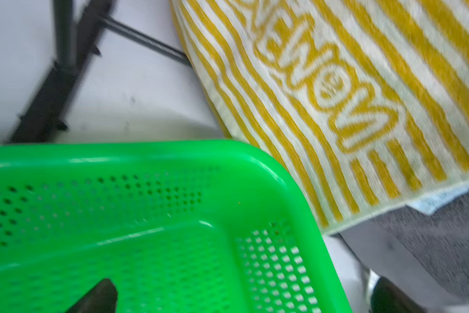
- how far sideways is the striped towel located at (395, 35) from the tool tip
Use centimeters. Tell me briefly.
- Roughly 10.0 centimeters to the right for the striped towel located at (395, 35).
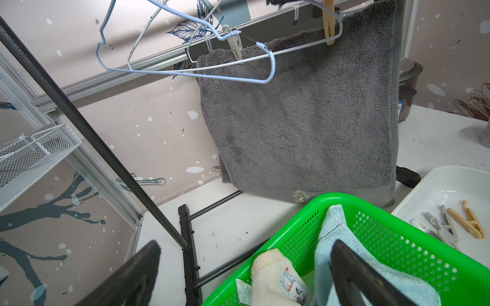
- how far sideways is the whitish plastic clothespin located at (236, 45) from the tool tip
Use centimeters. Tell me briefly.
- Roughly 1.3 centimeters to the left for the whitish plastic clothespin located at (236, 45).
